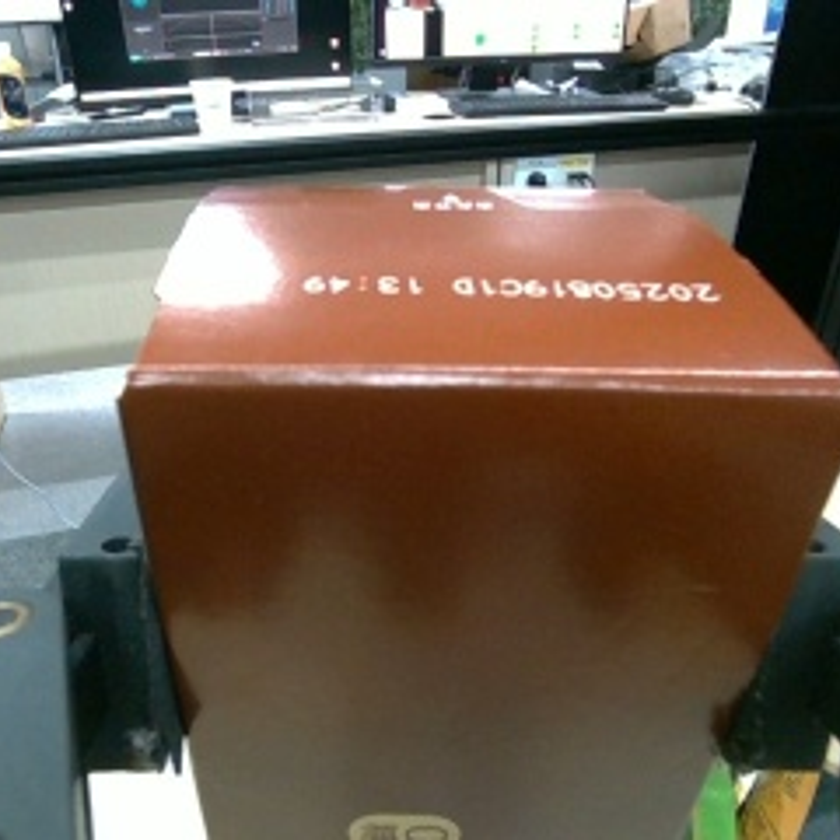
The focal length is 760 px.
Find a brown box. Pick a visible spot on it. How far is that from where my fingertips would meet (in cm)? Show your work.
Where the fingertips would meet: at (428, 470), depth ≈ 11.4 cm
Brown box: at (491, 411), depth ≈ 5.8 cm
Ahead = object depth - fingertip depth = 5.8 - 11.4 = -5.6 cm
Right of the fingertips ≈ 0.0 cm
Down from the fingertips ≈ -0.8 cm
Straight-line distance = √(ahead² + right² + down²) = √((-5.6)² + 0.0² + (-0.8)²) = 5.7 cm
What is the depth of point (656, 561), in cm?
6.6
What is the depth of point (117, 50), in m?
1.54
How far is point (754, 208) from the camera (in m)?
1.23
